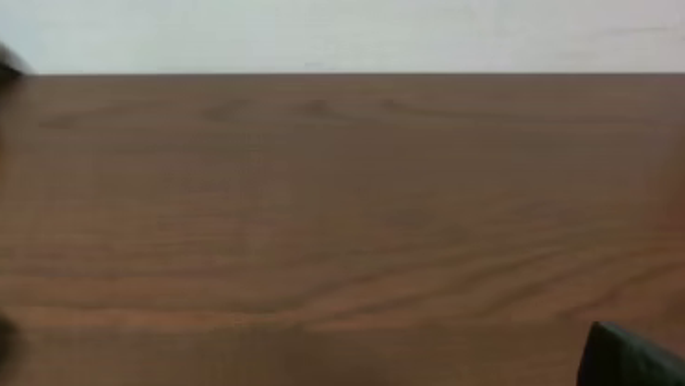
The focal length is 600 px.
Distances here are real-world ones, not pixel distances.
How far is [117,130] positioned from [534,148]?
343mm

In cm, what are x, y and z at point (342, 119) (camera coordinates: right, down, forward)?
(-0.1, -6.5, 52.3)

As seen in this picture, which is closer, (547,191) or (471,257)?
(471,257)

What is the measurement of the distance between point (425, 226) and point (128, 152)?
232 millimetres

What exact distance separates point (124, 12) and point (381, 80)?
0.840 ft

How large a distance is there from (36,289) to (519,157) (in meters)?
0.363

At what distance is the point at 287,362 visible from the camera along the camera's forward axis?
30.0cm

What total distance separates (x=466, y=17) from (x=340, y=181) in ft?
0.828

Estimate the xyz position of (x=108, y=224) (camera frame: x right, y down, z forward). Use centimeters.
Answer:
(-15.2, 2.1, 37.5)

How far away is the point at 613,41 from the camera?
2.073 feet

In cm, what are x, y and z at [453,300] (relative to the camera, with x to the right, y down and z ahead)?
(6.1, 6.0, 34.9)

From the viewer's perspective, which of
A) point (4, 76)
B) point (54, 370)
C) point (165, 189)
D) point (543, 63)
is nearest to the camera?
point (54, 370)

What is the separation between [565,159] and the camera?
1.622 feet

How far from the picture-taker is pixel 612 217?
43.4cm

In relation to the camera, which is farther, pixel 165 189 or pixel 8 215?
pixel 165 189

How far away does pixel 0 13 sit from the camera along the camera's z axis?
1.691 feet

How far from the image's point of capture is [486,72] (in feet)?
2.066

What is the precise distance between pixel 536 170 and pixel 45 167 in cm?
37.2

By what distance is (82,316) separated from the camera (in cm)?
30.9

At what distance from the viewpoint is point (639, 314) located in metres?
0.353

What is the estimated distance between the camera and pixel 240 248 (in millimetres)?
368

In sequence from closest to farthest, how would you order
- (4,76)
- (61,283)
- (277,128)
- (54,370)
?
1. (54,370)
2. (61,283)
3. (277,128)
4. (4,76)
